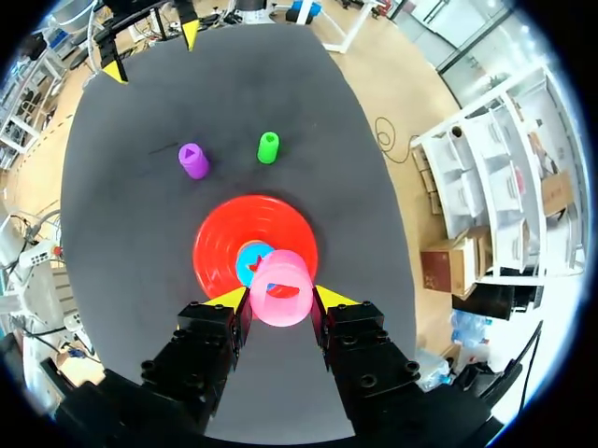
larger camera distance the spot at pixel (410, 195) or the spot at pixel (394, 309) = the spot at pixel (410, 195)
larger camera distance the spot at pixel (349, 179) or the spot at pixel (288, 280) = the spot at pixel (349, 179)
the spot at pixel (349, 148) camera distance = 32 centimetres
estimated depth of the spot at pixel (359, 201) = 31 centimetres
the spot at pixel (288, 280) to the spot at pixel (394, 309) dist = 31 centimetres
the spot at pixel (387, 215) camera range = 32 centimetres
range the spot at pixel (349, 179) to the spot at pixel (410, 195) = 120 centimetres
